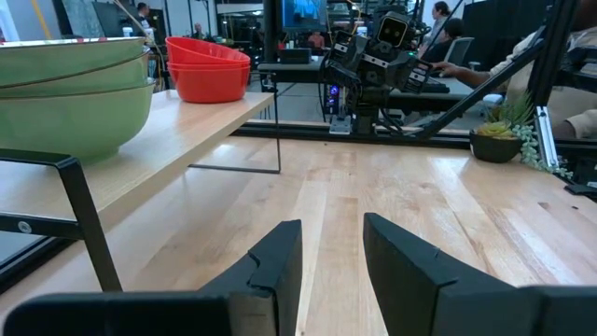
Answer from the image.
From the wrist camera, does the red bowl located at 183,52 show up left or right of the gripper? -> left
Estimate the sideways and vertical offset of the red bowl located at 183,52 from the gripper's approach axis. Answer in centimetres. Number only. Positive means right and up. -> [-16.4, 6.7]
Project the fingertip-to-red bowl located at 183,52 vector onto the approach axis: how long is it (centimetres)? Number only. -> 32.1
